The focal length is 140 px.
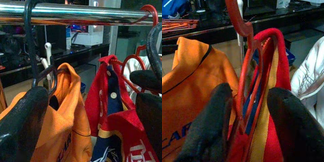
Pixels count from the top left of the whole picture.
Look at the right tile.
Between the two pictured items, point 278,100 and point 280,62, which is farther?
point 280,62

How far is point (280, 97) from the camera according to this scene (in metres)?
0.081

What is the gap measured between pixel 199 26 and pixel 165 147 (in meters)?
0.552

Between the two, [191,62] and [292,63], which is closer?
[191,62]

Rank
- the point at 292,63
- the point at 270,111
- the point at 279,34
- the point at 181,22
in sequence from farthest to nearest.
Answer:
the point at 292,63
the point at 181,22
the point at 279,34
the point at 270,111

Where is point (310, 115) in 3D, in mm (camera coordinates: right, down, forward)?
(33, 17, 67)

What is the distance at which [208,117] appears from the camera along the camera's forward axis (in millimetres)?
62

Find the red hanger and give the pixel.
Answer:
[246,71]

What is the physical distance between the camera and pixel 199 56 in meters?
0.210

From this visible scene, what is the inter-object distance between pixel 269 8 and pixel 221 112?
0.752 metres

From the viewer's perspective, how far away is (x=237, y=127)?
0.325 feet

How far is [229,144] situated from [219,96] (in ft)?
0.093

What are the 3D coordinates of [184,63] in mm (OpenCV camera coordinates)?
(-81, -24, 188)

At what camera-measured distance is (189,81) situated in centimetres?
20.5

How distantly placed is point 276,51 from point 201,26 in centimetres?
56.8

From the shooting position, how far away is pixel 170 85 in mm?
175

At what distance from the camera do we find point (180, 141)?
23.0 centimetres

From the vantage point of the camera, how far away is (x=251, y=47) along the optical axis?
10.3 centimetres
